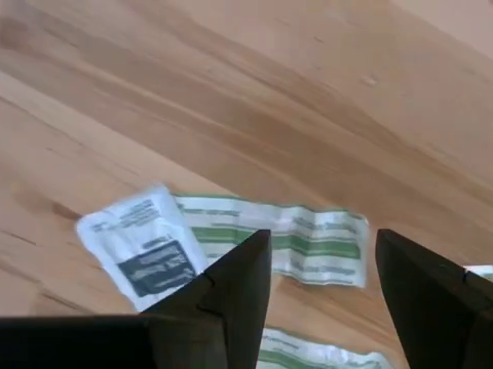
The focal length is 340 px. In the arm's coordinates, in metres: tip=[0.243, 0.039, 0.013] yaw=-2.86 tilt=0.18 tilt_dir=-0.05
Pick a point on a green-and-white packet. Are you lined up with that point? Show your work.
Green-and-white packet: at (318, 237)
Going straight down, the gripper lands at: (333, 210)
Offset right in the image ≈ -0.006 m
Offset up in the image ≈ -0.012 m
Image right, in the arm's axes = (cos(yaw), sin(yaw)) = (cos(-2.86), sin(-2.86)) = (-0.961, -0.278)
Image up, in the arm's axes = (-sin(yaw), cos(yaw)) = (0.278, -0.961)
Move = offset right * image right + offset up * image up = -0.006 * (-0.961, -0.278) + (-0.012) * (0.278, -0.961) = (0.002, 0.013) m
Target = tip + move = (0.243, 0.039) + (0.002, 0.013) = (0.245, 0.052) m
Length of the move = sqrt(0.002^2 + 0.013^2) = 0.013 m
Lined up (within 0.02 m)? 0.013 < 0.02, so yes
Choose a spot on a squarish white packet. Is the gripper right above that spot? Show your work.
Squarish white packet: at (137, 235)
Going straight down, the gripper lands at: (333, 210)
Offset right in the image ≈ -0.086 m
Offset up in the image ≈ -0.015 m
Image right, in the arm's axes = (cos(yaw), sin(yaw)) = (cos(-2.86), sin(-2.86)) = (-0.961, -0.278)
Image up, in the arm's axes = (-sin(yaw), cos(yaw)) = (0.278, -0.961)
Move = offset right * image right + offset up * image up = -0.086 * (-0.961, -0.278) + (-0.015) * (0.278, -0.961) = (0.078, 0.038) m
Target = tip + move = (0.243, 0.039) + (0.078, 0.038) = (0.321, 0.077) m
Length of the move = sqrt(0.078^2 + 0.038^2) = 0.087 m
Lined up (within 0.02 m)? 0.087 >= 0.02, so no
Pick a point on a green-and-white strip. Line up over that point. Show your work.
Green-and-white strip: at (289, 353)
Going straight down, the gripper lands at: (333, 210)
Offset right in the image ≈ -0.018 m
Offset up in the image ≈ -0.073 m
Image right, in the arm's axes = (cos(yaw), sin(yaw)) = (cos(-2.86), sin(-2.86)) = (-0.961, -0.278)
Image up, in the arm's axes = (-sin(yaw), cos(yaw)) = (0.278, -0.961)
Move = offset right * image right + offset up * image up = -0.018 * (-0.961, -0.278) + (-0.073) * (0.278, -0.961) = (-0.003, 0.075) m
Target = tip + move = (0.243, 0.039) + (-0.003, 0.075) = (0.240, 0.114) m
Length of the move = sqrt((-0.003)^2 + 0.075^2) = 0.075 m
Lined up already (within 0.02 m)? 0.075 >= 0.02, so no
